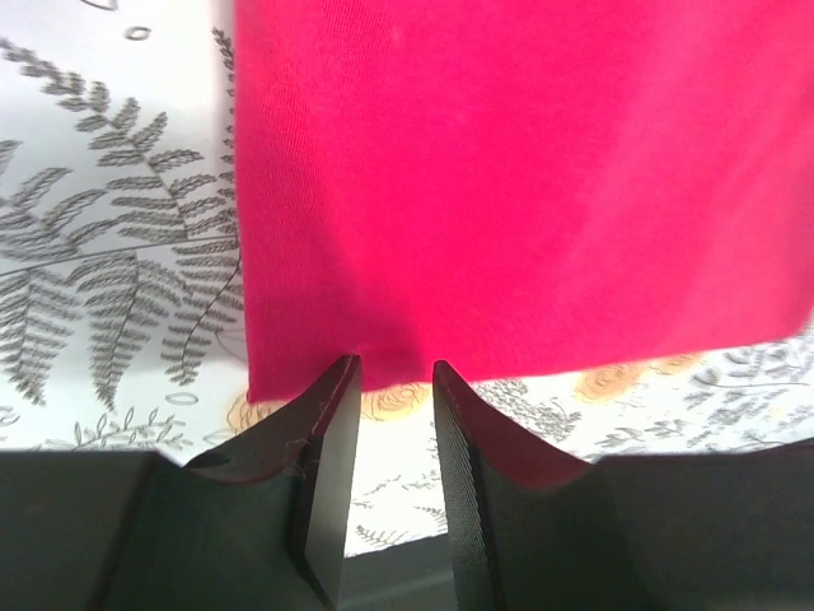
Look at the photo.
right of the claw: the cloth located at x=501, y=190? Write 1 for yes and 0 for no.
1
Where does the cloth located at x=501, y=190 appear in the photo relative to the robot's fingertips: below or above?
above
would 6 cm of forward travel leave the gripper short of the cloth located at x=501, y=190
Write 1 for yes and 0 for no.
0
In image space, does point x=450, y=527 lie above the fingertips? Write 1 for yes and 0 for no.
0
